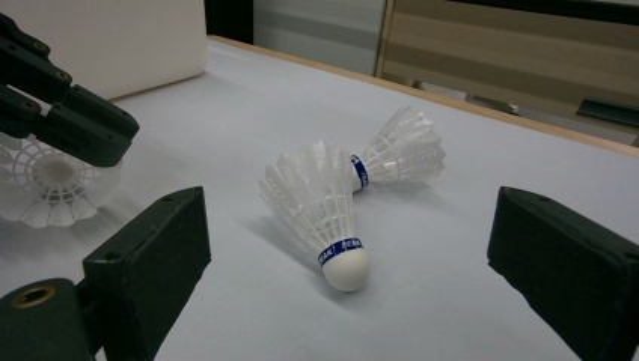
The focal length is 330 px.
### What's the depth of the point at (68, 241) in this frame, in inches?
~7.6 inches

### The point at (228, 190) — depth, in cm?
~24.6 centimetres

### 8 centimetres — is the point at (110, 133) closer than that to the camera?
no

